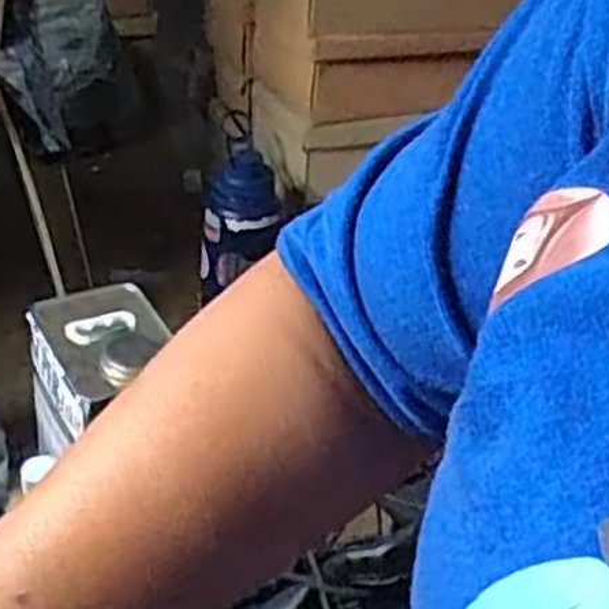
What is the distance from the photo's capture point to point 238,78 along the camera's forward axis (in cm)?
128.3

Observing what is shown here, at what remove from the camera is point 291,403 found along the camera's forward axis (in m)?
0.315

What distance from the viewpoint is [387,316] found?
30.4cm

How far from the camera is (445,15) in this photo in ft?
3.694

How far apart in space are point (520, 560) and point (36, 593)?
0.161 m

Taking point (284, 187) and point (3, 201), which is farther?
point (3, 201)

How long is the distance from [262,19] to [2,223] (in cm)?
60.6

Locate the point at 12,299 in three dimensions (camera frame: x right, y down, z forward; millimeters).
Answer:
(-473, -10, 1586)

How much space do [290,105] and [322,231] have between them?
0.874 meters

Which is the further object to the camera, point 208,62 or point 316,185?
point 208,62

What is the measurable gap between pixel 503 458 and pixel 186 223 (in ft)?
5.171

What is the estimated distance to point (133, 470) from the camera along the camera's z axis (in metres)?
0.300

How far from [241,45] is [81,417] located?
0.642 m

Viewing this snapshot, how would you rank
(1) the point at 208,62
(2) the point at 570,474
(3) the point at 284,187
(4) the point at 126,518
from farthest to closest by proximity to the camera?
(1) the point at 208,62 > (3) the point at 284,187 > (4) the point at 126,518 > (2) the point at 570,474

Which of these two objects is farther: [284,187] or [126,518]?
[284,187]

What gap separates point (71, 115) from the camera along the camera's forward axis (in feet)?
5.034

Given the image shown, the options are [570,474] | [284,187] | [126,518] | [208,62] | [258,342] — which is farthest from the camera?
[208,62]

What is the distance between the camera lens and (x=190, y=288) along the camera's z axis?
1.288 m

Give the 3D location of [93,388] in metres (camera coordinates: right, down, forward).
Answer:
(-0.179, 0.071, 0.833)

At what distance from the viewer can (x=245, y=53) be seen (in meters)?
1.262

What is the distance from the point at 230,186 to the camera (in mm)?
1072

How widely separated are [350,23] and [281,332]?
0.812 m

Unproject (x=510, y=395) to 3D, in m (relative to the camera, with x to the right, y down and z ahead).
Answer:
(0.041, 0.018, 0.191)
